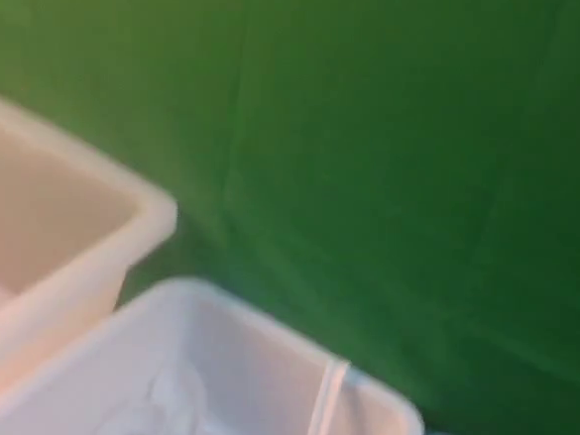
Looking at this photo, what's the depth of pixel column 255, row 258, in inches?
Its depth is about 24.3 inches.
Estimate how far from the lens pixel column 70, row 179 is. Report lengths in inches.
The camera is 25.8 inches from pixel column 70, row 179.
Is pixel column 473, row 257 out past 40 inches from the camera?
no
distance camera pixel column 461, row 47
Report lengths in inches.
Roughly 18.1 inches.
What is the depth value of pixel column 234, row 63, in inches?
Its depth is about 21.8 inches.
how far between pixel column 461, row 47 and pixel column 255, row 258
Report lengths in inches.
Straight line: 8.9 inches.
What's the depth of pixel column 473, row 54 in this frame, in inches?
Depth: 18.0 inches.
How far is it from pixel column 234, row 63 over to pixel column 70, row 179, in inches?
I'd say 6.7 inches.
